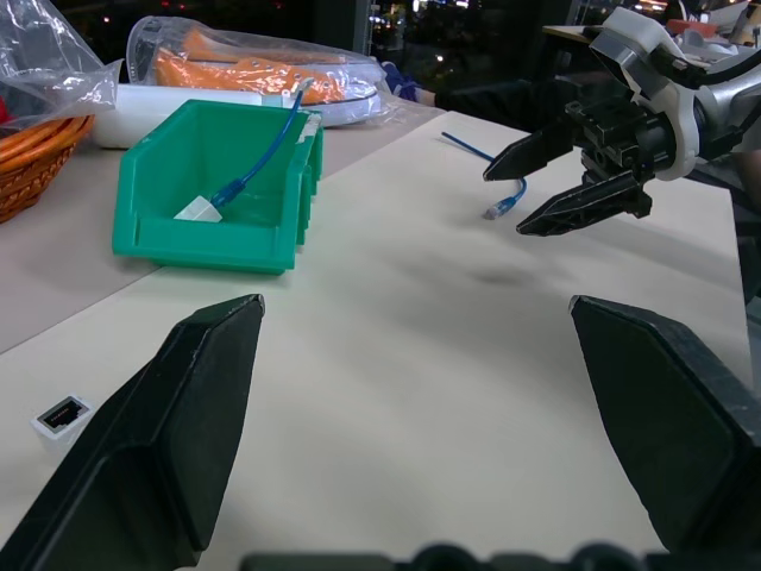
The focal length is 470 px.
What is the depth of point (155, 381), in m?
0.07
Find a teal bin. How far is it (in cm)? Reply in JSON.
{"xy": [209, 143], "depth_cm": 39.9}
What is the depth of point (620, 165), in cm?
30.4
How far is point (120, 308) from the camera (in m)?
0.30
